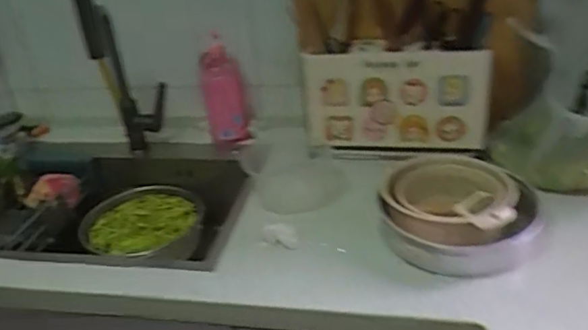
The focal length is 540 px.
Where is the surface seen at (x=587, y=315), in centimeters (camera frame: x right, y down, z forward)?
(41.9, 21.5, 77.0)

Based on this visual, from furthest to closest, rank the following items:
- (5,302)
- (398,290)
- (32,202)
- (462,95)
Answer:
(32,202) → (462,95) → (5,302) → (398,290)

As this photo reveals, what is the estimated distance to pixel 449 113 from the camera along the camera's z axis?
1.032 meters

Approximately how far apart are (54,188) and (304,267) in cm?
67.1

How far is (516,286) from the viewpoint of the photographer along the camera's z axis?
0.800 metres

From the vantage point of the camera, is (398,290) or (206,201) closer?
(398,290)

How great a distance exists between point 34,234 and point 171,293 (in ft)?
1.639

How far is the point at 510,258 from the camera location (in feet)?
2.622

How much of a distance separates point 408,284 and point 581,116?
0.425 metres

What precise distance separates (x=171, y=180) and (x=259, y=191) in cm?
26.4

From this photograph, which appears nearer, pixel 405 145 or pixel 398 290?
pixel 398 290

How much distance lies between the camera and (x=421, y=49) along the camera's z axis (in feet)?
3.296

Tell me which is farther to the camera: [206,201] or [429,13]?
[206,201]

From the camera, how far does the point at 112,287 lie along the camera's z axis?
2.756 feet

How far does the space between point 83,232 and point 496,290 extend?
0.835 m

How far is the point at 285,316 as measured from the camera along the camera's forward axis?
809mm

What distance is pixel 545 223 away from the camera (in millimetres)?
802

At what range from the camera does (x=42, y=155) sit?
4.136 feet

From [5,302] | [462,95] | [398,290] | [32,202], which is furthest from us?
[32,202]

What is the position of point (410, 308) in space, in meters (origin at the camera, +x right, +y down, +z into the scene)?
(0.176, 0.217, 0.813)

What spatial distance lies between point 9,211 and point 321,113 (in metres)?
0.739

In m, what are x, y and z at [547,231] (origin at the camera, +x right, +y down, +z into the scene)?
(0.375, 0.098, 0.799)

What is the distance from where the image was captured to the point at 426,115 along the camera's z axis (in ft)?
3.421
